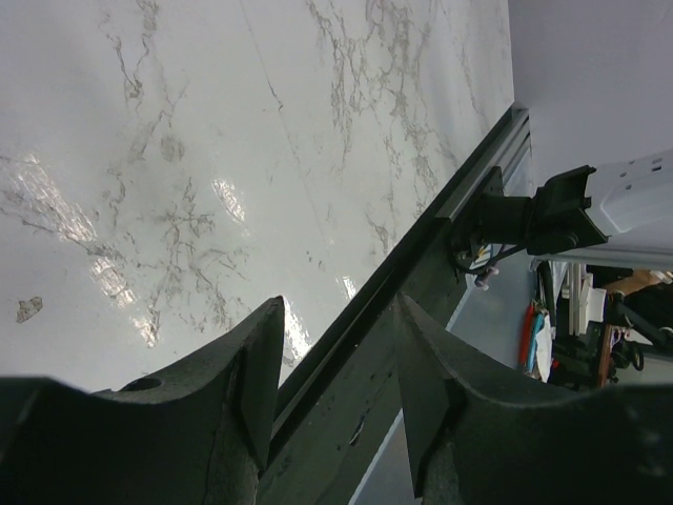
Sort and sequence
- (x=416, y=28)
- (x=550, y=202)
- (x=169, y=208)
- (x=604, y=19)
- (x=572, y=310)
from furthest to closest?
(x=572, y=310)
(x=604, y=19)
(x=550, y=202)
(x=416, y=28)
(x=169, y=208)

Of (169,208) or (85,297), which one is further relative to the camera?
(169,208)

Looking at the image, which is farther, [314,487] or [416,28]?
[416,28]

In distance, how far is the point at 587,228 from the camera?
17.27 inches

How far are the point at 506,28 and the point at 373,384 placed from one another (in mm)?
541

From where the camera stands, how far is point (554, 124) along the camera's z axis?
28.28 inches

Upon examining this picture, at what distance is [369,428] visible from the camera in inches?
14.62

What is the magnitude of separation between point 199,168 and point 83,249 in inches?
2.72

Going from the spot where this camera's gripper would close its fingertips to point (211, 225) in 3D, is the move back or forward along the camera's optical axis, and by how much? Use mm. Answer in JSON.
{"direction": "forward", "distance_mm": 75}

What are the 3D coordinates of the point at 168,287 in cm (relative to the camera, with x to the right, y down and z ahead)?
(-8.8, 1.7, 20.8)

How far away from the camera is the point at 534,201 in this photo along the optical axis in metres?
0.493

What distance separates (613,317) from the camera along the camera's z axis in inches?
54.37

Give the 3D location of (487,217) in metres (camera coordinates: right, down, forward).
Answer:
(0.182, -0.046, 0.519)

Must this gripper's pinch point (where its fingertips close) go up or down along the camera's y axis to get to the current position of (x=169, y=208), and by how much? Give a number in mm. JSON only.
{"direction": "up", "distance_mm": 41}

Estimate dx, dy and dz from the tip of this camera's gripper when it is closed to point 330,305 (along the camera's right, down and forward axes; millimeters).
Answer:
(-8, 21, 170)

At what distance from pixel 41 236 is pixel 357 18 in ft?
0.859

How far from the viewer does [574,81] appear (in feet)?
2.170

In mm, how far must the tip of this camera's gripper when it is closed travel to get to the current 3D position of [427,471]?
69

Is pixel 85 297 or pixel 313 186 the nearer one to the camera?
pixel 85 297

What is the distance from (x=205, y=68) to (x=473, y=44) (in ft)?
1.319

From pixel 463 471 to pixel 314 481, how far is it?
11.41 inches

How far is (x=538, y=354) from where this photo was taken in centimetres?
82.5

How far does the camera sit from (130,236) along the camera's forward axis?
0.190 meters

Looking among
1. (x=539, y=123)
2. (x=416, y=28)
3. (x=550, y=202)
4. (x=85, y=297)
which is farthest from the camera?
(x=539, y=123)

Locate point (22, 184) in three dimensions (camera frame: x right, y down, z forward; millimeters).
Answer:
(-122, -26, 155)

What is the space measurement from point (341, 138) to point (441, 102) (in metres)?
0.186

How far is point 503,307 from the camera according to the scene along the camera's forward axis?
0.703 m
